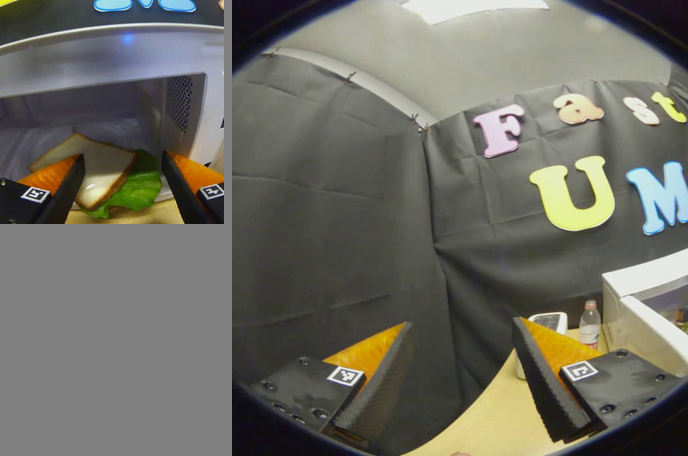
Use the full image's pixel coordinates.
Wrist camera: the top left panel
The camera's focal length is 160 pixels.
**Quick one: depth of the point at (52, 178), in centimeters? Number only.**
10.3

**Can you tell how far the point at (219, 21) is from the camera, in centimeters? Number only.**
34.8

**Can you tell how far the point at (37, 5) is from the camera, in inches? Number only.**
11.2

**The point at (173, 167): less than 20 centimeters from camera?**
Yes.

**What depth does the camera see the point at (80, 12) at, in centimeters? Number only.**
31.6

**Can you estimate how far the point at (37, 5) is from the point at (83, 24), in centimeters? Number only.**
16.0

